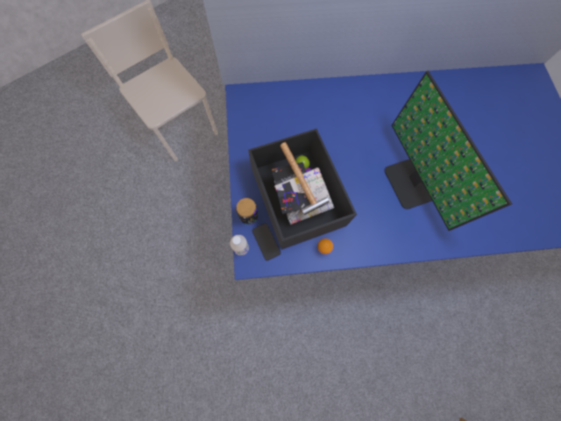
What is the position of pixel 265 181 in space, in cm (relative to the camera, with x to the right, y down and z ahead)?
(-6.9, -12.9, 130.6)

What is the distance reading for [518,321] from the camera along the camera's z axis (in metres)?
1.93

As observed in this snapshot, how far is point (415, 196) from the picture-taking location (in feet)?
4.22

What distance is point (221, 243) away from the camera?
2066mm

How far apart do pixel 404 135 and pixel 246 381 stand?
5.460 feet

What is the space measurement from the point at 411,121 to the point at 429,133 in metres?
0.11

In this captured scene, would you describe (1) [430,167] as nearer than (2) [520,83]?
Yes

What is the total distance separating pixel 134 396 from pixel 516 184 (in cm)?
237.7

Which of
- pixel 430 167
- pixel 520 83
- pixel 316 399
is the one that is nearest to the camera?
pixel 430 167

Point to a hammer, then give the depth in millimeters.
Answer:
(303, 183), 1130 millimeters

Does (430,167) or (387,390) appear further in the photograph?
(387,390)

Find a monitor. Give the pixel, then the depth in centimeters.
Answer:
(442, 161), 106.6 centimeters

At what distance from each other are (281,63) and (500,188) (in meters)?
1.04

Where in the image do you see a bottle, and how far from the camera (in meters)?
(239, 245), 1.087 meters

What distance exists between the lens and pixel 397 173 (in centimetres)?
132.2

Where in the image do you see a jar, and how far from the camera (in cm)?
[247, 210], 113.9 cm

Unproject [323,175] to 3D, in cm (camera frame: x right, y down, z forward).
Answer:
(19.2, -15.6, 130.7)

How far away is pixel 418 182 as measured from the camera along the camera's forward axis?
126.0cm

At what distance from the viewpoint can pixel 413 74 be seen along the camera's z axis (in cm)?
151.3

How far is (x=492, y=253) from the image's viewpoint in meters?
1.22

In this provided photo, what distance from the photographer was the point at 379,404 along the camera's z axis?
1771 mm
